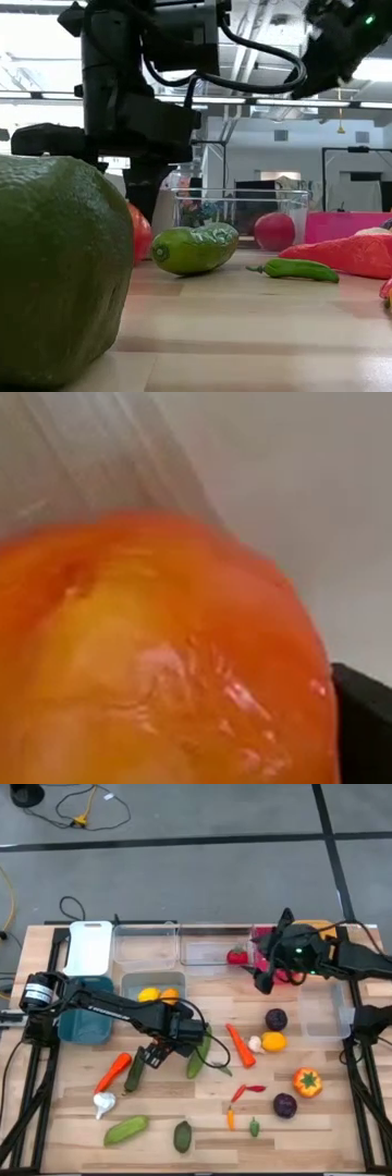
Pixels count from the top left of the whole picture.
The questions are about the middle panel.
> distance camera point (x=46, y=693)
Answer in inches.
3
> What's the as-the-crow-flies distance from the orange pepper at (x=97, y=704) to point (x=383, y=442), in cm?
7
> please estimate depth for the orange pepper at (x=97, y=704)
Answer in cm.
8
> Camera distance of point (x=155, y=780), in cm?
8
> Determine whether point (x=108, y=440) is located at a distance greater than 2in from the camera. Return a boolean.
true
